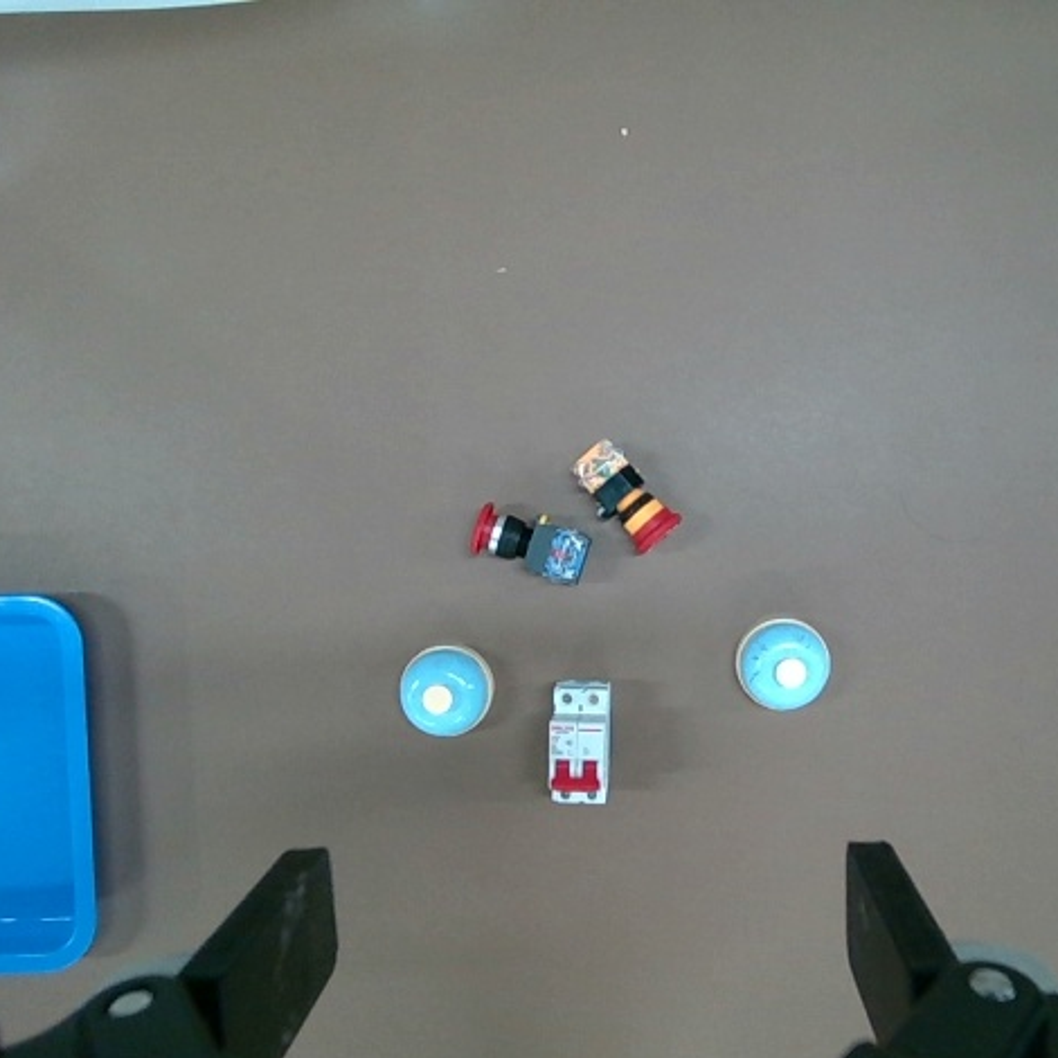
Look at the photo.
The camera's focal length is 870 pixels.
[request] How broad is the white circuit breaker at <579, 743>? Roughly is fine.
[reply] About 4 cm.
